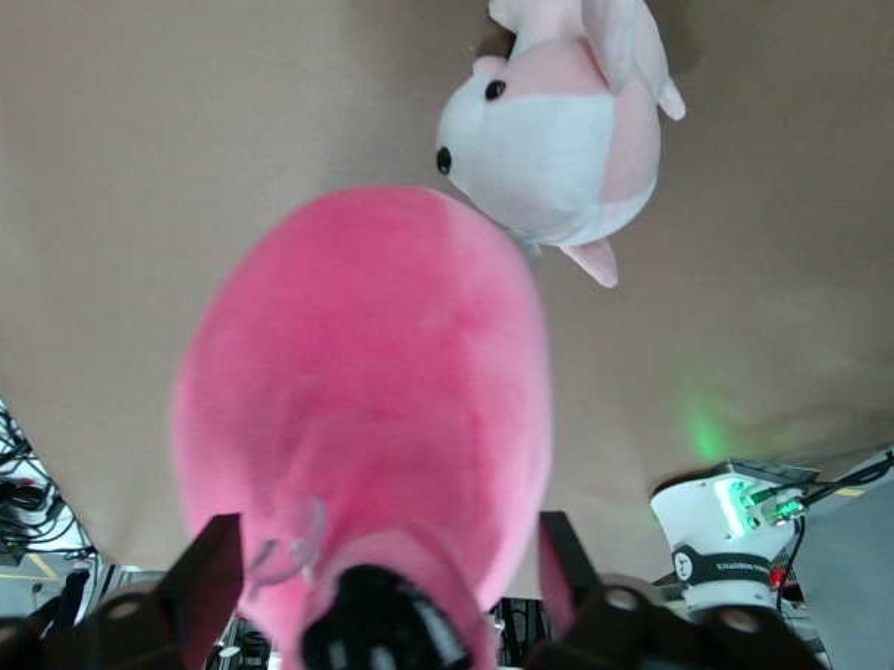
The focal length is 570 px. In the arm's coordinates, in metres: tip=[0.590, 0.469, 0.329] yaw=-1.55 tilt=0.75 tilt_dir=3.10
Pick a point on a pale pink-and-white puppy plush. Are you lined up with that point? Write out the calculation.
Pale pink-and-white puppy plush: pixel (565, 128)
Where the gripper would land, going straight down: (428, 36)
Gap right in the picture ≈ 0.065 m
Gap up in the picture ≈ 0.031 m, ignoring height (the point only appears below the landing spot because of the viewpoint)
Picture right, in the arm's axes = (cos(yaw), sin(yaw)) = (cos(-1.55), sin(-1.55)) = (0.021, -1.000)
Picture up, in the arm's axes = (-sin(yaw), cos(yaw)) = (1.000, 0.021)
Move = gap right × picture right + gap up × picture up = 0.065 × (0.021, -1.000) + 0.031 × (1.000, 0.021) = (0.032, -0.064) m
Target = tip + move = (0.590, 0.469) + (0.032, -0.064) = (0.622, 0.405) m
Distance to move = √(0.032² + (-0.064)²) = 0.072 m
Lined up (within 0.02 m)? 0.072 ≥ 0.02, so no
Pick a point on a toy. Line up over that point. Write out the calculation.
Toy: pixel (373, 406)
Where the gripper would land, going straight down: (428, 36)
Gap right in the picture ≈ -0.008 m
Gap up in the picture ≈ 0.009 m, ignoring height (the point only appears below the landing spot because of the viewpoint)
Picture right, in the arm's axes = (cos(yaw), sin(yaw)) = (cos(-1.55), sin(-1.55)) = (0.021, -1.000)
Picture up, in the arm's axes = (-sin(yaw), cos(yaw)) = (1.000, 0.021)
Move = gap right × picture right + gap up × picture up = -0.008 × (0.021, -1.000) + 0.009 × (1.000, 0.021) = (0.009, 0.008) m
Target = tip + move = (0.590, 0.469) + (0.009, 0.008) = (0.599, 0.477) m
Distance to move = √(0.009² + 0.008²) = 0.012 m
Already lined up (within 0.02 m)? 0.012 < 0.02, so yes
